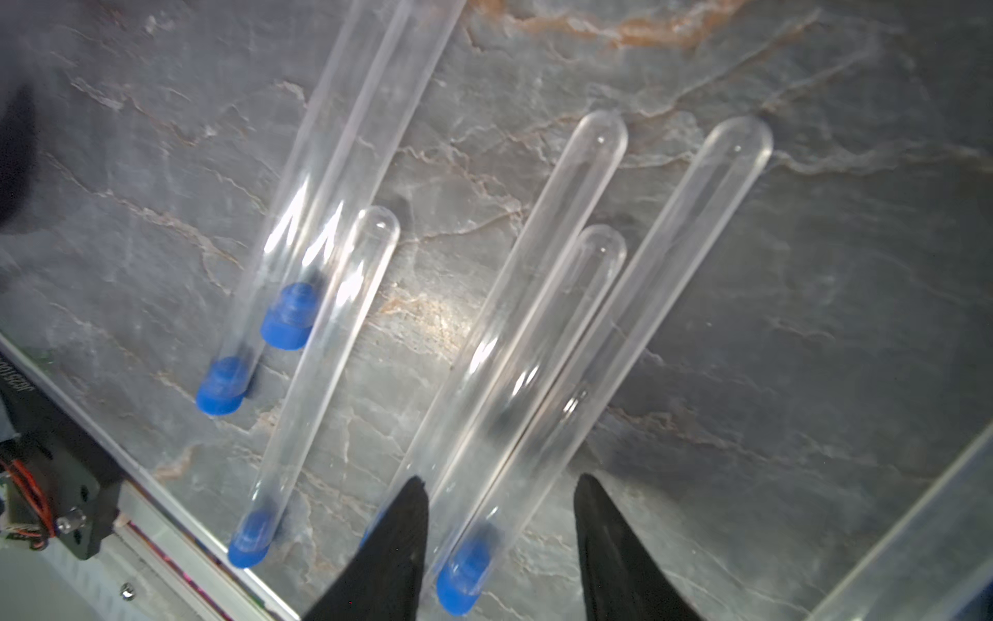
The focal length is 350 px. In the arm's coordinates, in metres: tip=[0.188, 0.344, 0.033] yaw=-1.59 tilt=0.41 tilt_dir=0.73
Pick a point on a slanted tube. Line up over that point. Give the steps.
Slanted tube: at (729, 162)
Spot straight below the gripper: (519, 455)
Error right in the image: about 0.052 m
Error up in the image: about 0.084 m
Image right, in the arm's axes = (cos(yaw), sin(yaw)) = (cos(-1.59), sin(-1.59)) = (-0.019, -1.000)
Image up, in the arm's axes = (-sin(yaw), cos(yaw)) = (1.000, -0.019)
Move = error right * image right + error up * image up = 0.052 * (-0.019, -1.000) + 0.084 * (1.000, -0.019) = (0.083, -0.054) m
Goal = tip + move = (0.188, 0.344) + (0.083, -0.054) = (0.271, 0.290) m
Length of the move = sqrt(0.083^2 + (-0.054)^2) = 0.099 m
Lined up before the move (within 0.02 m)? 0.099 >= 0.02, so no
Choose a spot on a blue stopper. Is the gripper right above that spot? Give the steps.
Blue stopper: at (287, 322)
Spot straight below the gripper: (519, 455)
Error right in the image: about -0.080 m
Error up in the image: about 0.039 m
Image right, in the arm's axes = (cos(yaw), sin(yaw)) = (cos(-1.59), sin(-1.59)) = (-0.019, -1.000)
Image up, in the arm's axes = (-sin(yaw), cos(yaw)) = (1.000, -0.019)
Move = error right * image right + error up * image up = -0.080 * (-0.019, -1.000) + 0.039 * (1.000, -0.019) = (0.041, 0.079) m
Goal = tip + move = (0.188, 0.344) + (0.041, 0.079) = (0.229, 0.423) m
Length of the move = sqrt(0.041^2 + 0.079^2) = 0.089 m
Lined up (within 0.02 m)? 0.089 >= 0.02, so no
